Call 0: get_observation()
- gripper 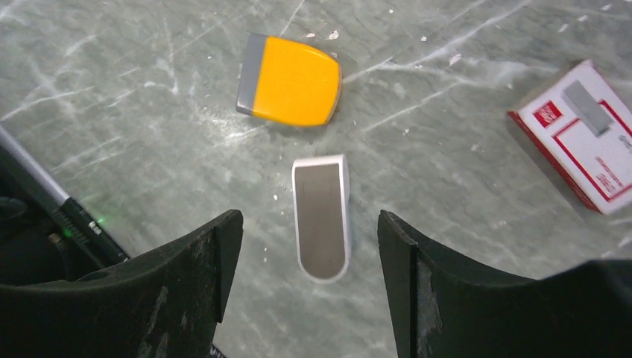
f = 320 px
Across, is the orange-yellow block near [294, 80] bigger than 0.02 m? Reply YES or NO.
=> YES
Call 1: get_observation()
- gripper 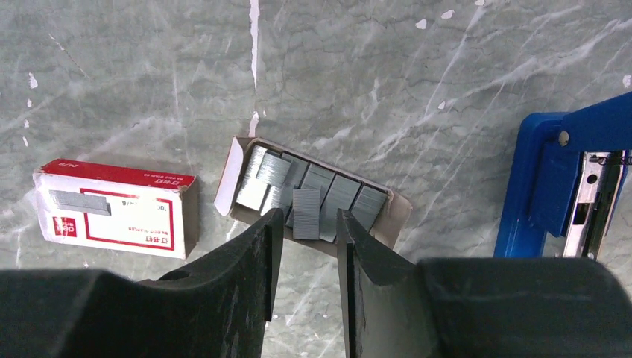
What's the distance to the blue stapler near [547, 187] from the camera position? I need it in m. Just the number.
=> 0.139
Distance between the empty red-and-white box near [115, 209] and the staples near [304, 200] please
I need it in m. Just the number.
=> 0.088
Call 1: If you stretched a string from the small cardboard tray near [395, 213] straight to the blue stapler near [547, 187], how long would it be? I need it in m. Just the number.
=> 0.066
